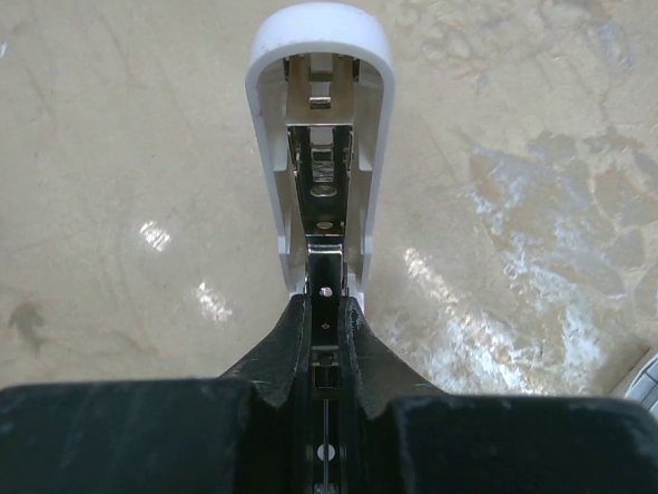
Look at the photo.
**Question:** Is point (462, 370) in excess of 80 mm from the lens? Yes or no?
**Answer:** yes

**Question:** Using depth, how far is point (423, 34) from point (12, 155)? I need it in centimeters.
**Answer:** 20.0

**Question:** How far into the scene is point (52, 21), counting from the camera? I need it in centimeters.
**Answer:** 21.4

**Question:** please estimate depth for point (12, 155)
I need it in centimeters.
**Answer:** 20.6

